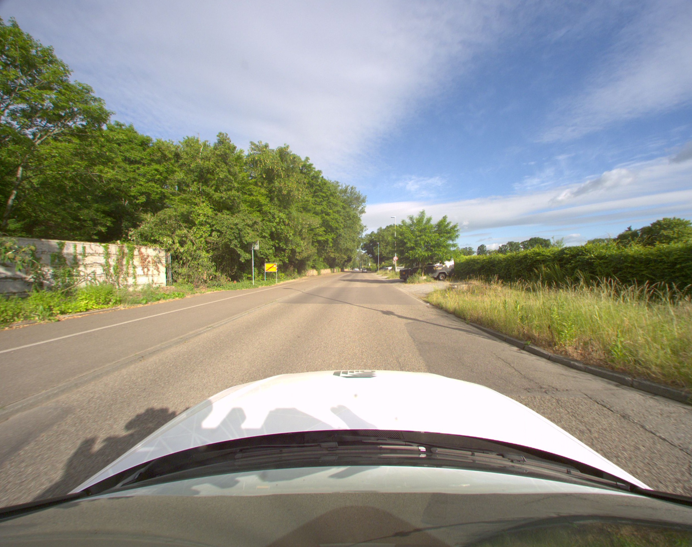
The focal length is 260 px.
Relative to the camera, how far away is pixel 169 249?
1886cm

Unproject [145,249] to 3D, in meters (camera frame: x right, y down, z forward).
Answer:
(-12.40, -1.33, 15.66)

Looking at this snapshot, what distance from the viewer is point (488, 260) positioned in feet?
67.2

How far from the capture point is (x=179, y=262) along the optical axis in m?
19.1

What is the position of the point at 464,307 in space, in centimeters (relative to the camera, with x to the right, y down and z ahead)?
(333, 104, 758)

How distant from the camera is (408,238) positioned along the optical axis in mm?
21497

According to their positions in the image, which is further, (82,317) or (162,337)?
(82,317)

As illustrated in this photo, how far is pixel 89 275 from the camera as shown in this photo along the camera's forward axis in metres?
12.9

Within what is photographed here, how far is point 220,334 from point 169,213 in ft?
49.0

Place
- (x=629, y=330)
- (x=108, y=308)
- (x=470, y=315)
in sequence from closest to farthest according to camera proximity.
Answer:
(x=629, y=330) → (x=470, y=315) → (x=108, y=308)

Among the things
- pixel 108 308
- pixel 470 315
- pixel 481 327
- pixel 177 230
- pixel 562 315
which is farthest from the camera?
pixel 177 230

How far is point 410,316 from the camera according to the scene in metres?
7.90

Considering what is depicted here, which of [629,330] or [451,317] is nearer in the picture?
[629,330]

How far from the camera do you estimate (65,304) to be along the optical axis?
305 inches

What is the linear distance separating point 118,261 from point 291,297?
33.2ft

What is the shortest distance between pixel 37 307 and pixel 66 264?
7.64m

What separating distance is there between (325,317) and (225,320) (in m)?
2.77

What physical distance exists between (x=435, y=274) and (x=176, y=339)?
2355 cm

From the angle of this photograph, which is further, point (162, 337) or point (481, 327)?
point (481, 327)

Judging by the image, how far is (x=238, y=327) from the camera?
21.5 feet

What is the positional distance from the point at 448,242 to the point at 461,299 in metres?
12.4

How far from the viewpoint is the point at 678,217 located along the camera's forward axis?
2565 centimetres

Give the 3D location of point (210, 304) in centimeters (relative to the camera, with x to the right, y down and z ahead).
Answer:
(-546, 123, 1004)
